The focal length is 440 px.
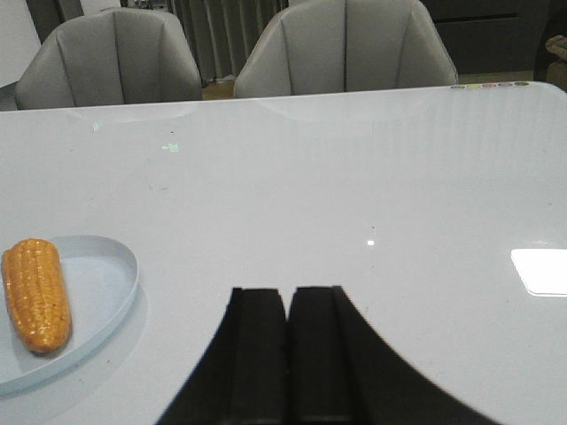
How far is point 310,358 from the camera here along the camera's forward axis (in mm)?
86

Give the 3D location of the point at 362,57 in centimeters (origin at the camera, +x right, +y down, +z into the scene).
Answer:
(18.7, -33.1, 99.9)

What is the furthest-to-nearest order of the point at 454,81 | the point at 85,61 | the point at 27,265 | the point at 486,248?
1. the point at 85,61
2. the point at 454,81
3. the point at 486,248
4. the point at 27,265

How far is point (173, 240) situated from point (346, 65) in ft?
2.373

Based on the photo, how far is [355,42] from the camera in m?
1.004

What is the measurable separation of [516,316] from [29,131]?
85.1 cm

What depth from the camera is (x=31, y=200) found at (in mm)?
570

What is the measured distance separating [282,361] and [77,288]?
37.4 centimetres

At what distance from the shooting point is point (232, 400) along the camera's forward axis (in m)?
0.072

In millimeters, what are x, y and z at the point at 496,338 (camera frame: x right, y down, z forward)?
(152, 96, 310)

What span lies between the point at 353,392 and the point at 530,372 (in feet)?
0.880

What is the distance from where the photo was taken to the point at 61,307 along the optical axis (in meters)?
0.342

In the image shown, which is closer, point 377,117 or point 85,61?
point 377,117

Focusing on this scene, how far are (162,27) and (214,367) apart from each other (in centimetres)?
120.4

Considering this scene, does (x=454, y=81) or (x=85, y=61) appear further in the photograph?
(x=85, y=61)

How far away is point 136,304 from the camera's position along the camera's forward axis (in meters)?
0.376

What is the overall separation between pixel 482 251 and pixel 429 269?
0.056 metres

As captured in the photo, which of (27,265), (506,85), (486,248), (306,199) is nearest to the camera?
(27,265)

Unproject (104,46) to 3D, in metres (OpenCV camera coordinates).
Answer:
(-0.475, -0.421, 1.188)

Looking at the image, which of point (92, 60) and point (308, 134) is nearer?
point (308, 134)

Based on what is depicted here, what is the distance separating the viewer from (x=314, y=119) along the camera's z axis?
742 millimetres

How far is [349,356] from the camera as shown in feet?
0.264

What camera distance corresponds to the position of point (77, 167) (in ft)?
2.137
